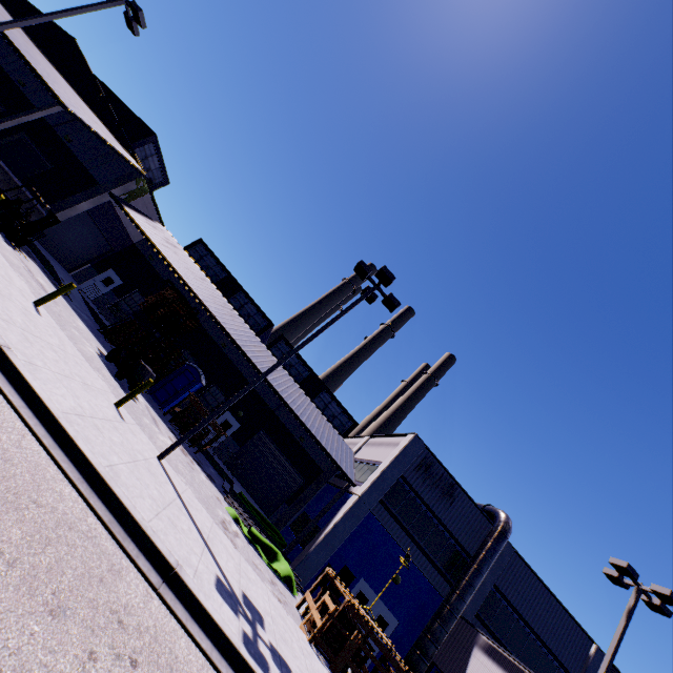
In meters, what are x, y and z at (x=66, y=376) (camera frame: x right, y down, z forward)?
(-6.43, 0.97, 8.02)

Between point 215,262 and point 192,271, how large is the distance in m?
7.27

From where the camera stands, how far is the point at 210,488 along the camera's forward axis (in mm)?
15211

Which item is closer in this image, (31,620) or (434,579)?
(31,620)

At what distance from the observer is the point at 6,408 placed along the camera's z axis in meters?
5.31

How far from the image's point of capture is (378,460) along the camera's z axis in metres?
22.2

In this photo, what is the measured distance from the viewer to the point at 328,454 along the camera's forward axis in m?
20.2

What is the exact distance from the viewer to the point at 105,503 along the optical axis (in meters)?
5.72

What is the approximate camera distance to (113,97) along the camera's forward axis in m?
24.1

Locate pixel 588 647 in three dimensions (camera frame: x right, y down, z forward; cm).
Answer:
(1478, 1824, 1975)

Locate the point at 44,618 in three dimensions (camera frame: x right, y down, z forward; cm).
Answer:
(-279, 270, 322)

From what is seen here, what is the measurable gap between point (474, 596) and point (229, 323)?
21.8 meters

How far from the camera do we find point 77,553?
14.1ft

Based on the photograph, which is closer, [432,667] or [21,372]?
[21,372]

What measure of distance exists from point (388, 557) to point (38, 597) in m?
18.7

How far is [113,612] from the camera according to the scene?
4.11 m

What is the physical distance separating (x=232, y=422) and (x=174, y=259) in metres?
12.3

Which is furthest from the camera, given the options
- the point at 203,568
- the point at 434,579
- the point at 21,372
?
the point at 434,579

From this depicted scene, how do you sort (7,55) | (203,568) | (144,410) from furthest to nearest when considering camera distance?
(7,55) → (144,410) → (203,568)

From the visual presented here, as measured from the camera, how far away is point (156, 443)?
12.1 m

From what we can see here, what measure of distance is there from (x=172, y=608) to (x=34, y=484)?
2.80 m

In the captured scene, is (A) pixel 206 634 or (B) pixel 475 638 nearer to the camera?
(A) pixel 206 634

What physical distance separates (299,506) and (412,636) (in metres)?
10.2
